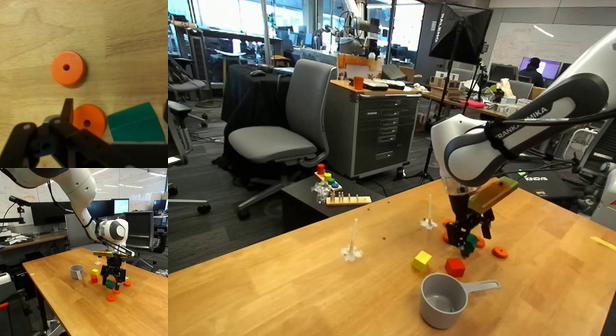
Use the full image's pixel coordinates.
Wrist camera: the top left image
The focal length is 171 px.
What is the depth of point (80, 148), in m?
0.086
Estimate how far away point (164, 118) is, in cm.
16.0
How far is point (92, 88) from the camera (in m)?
0.179
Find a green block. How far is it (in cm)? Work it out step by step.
Position in the image: (137, 125)
Edges: (112, 137), (159, 121)
Apparent size = sqrt((159 - 112)^2 + (137 - 121)^2) = 50 px
Physical size ≈ 3.9 cm
Distance from the camera = focal length * physical size / apparent size = 171 * 3.9 / 50 = 13.3 cm
